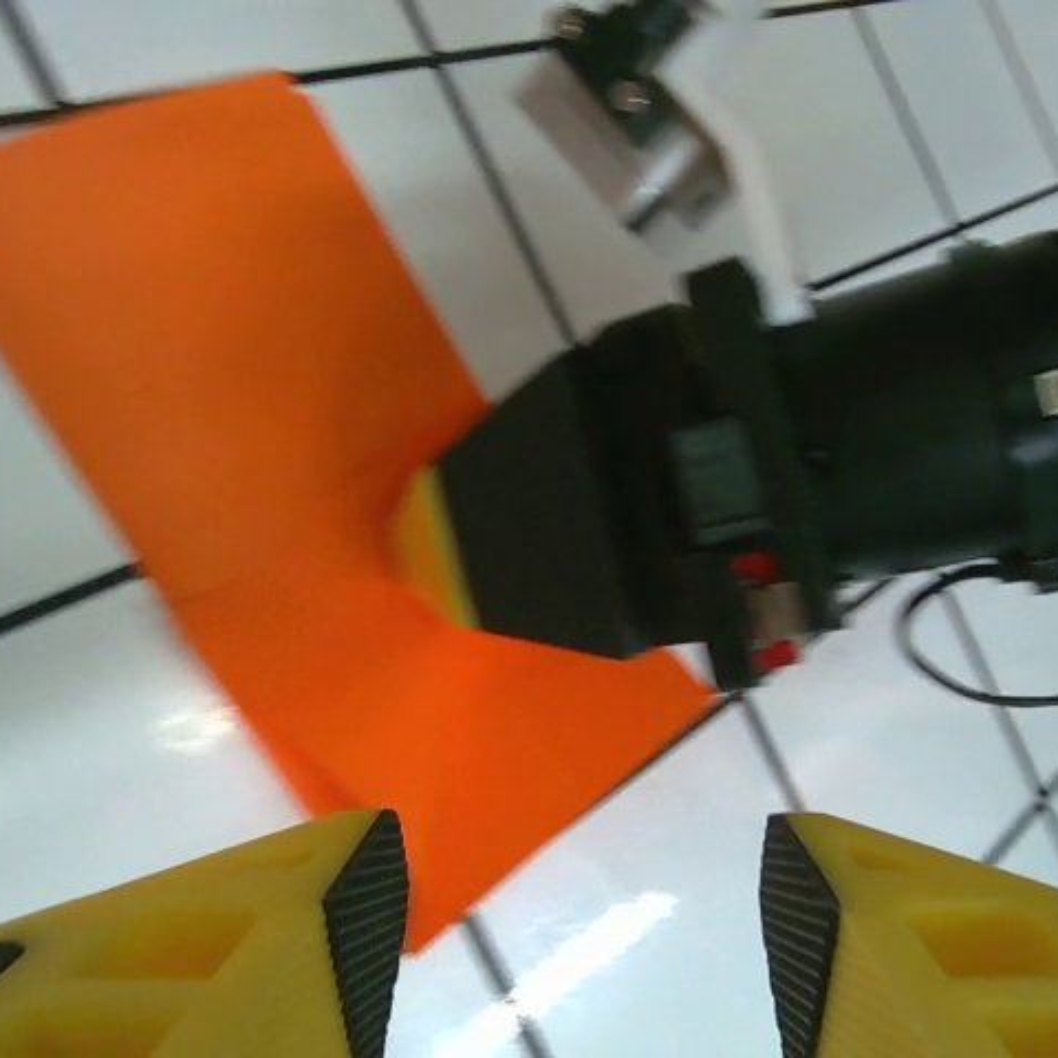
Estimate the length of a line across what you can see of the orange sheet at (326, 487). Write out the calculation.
True span ≈ 20.0 cm
Edge pixels: (78, 118), (557, 831)
Span in pixels = √((557 − 78)² + (831 − 118)²) = 859 px
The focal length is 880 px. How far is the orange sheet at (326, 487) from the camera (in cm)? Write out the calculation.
Distance = focal length × true span ÷ span in pixels = 880 × 20.0 ÷ 859 = 20.5 cm
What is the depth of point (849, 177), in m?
0.33
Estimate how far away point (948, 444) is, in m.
0.14
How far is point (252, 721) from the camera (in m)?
0.19
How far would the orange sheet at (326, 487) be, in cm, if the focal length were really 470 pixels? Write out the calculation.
Distance = focal length × true span ÷ span in pixels = 470 × 20.0 ÷ 859 = 10.9 cm
